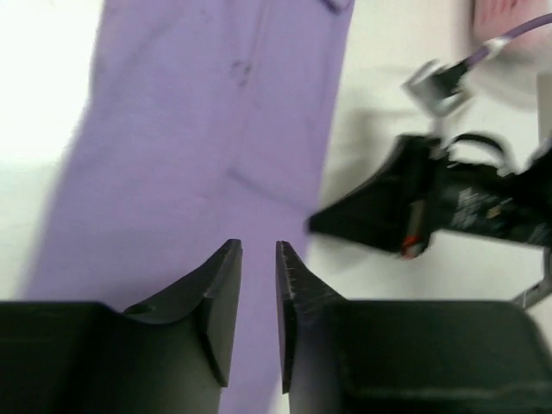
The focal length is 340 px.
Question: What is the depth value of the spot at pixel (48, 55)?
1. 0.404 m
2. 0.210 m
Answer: 2.

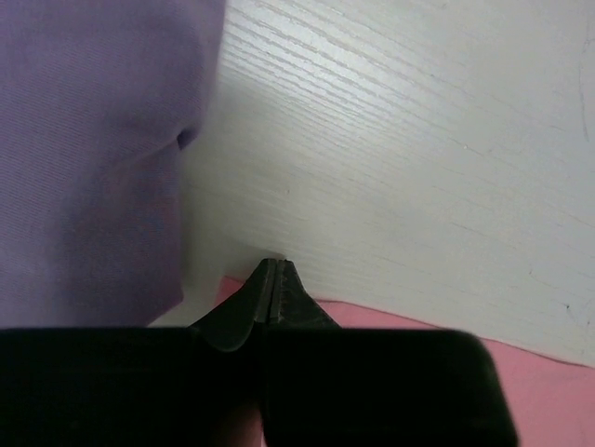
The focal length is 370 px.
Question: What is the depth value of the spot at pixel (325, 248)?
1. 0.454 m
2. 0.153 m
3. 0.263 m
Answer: 2.

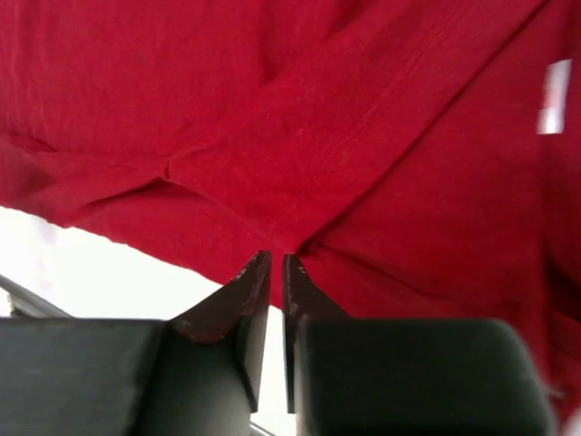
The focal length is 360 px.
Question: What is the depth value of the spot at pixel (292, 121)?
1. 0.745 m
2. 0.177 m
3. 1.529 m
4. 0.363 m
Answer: 2.

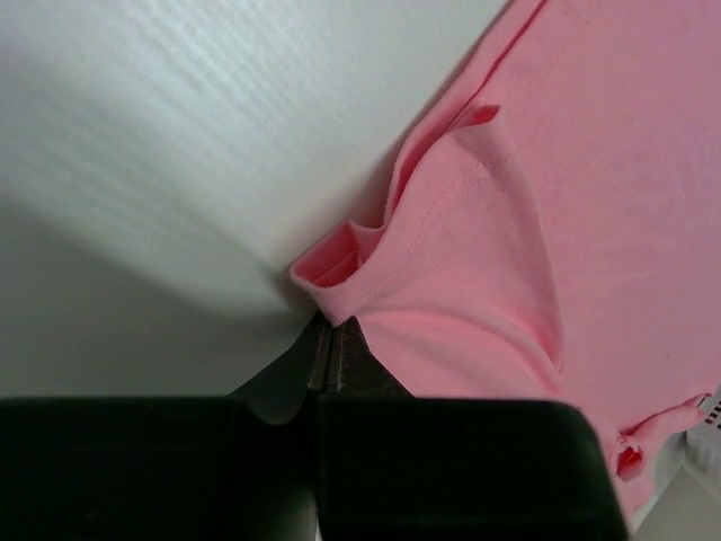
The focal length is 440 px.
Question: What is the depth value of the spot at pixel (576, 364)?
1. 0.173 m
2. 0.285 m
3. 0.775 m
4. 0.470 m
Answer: 2.

